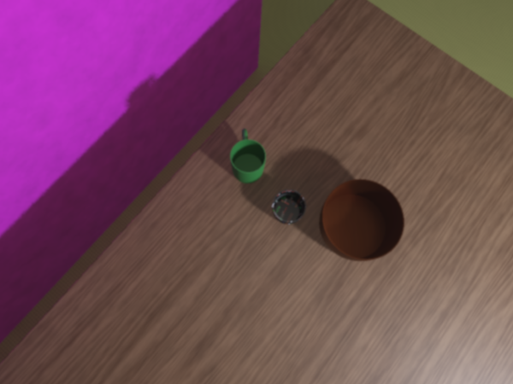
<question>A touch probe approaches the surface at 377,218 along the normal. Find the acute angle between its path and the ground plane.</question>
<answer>89 deg</answer>
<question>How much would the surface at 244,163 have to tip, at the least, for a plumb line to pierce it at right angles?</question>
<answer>0 deg</answer>
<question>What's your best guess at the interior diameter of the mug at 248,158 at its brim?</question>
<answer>6.8 centimeters</answer>
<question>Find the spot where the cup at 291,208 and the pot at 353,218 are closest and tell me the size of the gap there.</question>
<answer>3.0 centimeters</answer>
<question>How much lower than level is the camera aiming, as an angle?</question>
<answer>75 deg</answer>
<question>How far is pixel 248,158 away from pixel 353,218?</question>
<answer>26.0 centimeters</answer>
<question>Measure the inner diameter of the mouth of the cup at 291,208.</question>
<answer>6.3 centimeters</answer>
